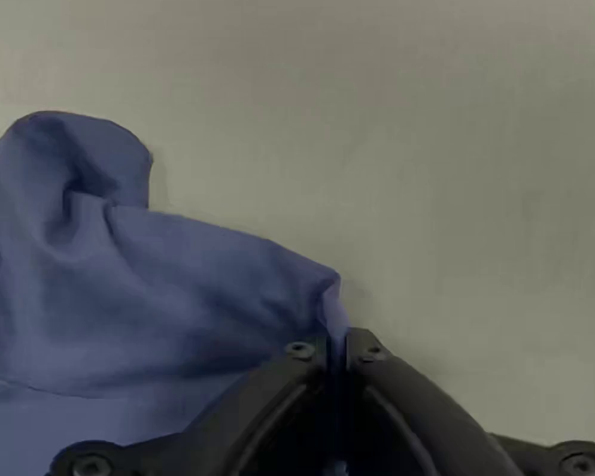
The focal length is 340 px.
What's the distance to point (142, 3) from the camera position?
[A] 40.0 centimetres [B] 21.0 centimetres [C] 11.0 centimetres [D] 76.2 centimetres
B
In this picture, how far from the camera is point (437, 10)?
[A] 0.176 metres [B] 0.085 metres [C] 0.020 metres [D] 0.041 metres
A
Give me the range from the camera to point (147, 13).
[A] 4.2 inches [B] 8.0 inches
B
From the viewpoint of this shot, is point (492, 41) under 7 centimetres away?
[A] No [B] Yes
A
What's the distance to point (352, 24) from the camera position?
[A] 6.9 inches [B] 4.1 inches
A
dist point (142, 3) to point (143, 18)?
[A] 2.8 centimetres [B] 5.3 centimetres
A
